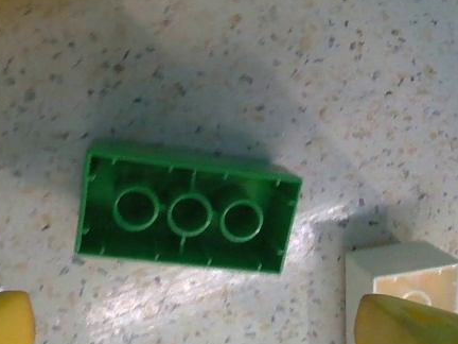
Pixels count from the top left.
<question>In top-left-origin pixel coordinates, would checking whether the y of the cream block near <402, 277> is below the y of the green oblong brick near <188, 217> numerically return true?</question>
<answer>No.</answer>
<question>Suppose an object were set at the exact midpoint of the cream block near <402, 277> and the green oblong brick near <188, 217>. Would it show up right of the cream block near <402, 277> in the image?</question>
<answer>No.</answer>
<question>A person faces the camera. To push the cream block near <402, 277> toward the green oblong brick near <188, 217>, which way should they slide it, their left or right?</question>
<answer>Right.</answer>
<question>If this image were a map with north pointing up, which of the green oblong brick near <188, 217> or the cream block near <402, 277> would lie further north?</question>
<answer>The green oblong brick.</answer>
